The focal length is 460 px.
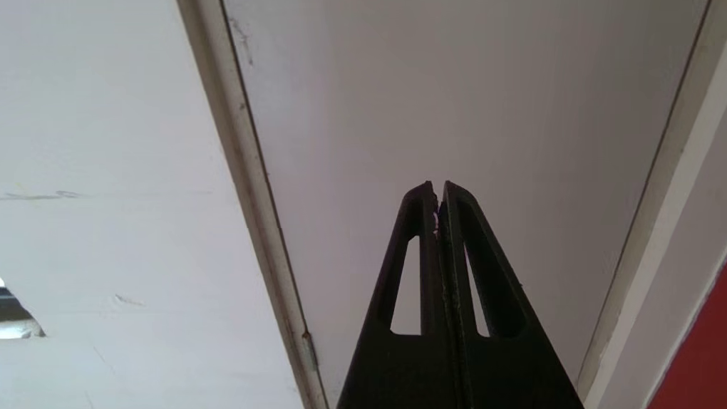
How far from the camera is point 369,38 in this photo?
508mm

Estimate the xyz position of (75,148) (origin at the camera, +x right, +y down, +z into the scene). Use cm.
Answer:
(-34.6, -6.7, 58.4)

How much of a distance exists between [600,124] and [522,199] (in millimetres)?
138

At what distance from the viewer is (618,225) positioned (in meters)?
0.629

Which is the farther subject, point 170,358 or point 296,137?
point 170,358

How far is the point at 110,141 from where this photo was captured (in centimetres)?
57.5

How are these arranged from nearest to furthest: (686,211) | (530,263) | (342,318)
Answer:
(686,211), (530,263), (342,318)

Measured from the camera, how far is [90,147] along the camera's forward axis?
0.581 meters

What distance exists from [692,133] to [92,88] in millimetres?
700

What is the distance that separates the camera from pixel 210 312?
29.60 inches

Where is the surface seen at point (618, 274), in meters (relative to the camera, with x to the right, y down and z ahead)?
(0.398, 0.109, 0.686)

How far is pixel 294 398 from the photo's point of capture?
0.897 m

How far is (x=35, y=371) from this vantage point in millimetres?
894

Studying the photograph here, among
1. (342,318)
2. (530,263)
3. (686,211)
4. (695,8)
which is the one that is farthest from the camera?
(342,318)

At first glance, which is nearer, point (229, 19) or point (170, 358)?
point (229, 19)

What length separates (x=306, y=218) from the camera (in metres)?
0.666

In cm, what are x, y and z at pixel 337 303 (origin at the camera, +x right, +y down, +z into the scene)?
(-4.0, 16.4, 76.9)

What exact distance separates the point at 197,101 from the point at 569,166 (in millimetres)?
459

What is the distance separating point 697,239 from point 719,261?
0.194 ft

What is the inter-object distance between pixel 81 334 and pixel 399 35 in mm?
726

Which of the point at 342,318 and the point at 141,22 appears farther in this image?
the point at 342,318

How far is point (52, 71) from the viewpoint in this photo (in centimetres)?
52.6

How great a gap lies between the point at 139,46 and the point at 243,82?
0.360 feet
